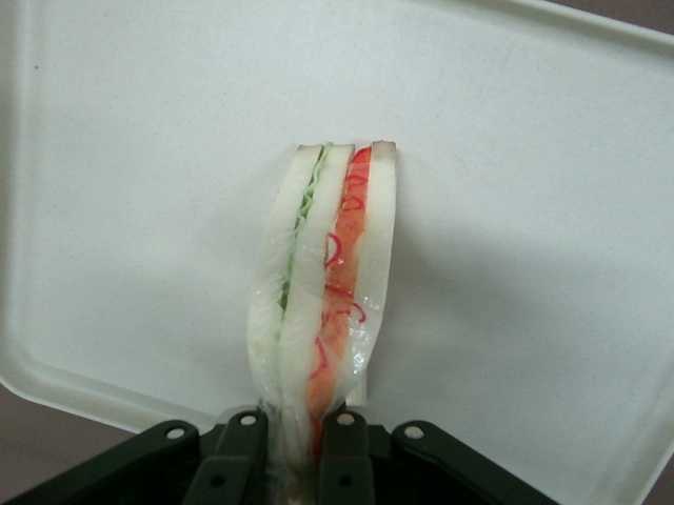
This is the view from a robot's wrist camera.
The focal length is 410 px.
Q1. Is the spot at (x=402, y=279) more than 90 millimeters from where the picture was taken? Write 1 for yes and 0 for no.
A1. 1

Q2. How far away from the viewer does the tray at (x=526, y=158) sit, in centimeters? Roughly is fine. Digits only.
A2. 19

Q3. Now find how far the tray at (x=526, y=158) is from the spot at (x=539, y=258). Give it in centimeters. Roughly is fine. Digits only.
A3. 5

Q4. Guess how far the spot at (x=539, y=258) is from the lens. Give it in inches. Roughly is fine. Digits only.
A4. 8

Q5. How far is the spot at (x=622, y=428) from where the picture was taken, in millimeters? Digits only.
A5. 217

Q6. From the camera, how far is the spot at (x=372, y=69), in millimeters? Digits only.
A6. 185

